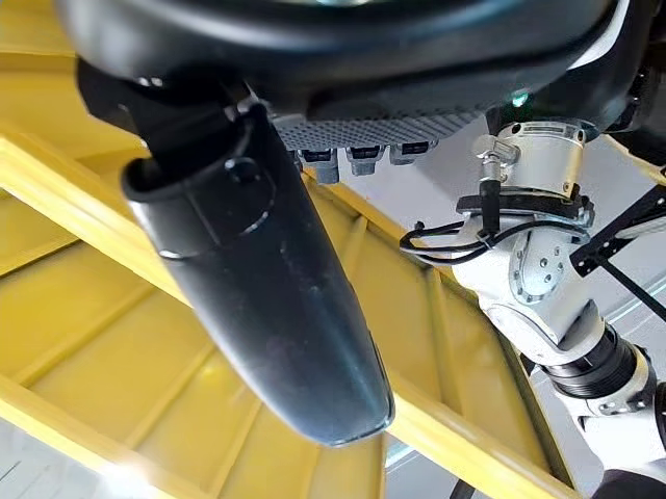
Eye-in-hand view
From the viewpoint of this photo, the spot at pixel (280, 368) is 7 centimeters away.
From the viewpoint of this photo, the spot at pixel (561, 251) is 23 centimeters away.
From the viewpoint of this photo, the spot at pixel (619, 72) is 22 centimeters away.
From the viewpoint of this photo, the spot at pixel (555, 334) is 25 centimeters away.
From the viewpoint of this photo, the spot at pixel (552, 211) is 23 centimeters away.
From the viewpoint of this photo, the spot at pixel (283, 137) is 7 centimeters away.
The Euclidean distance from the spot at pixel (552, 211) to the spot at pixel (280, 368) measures 24 centimeters.
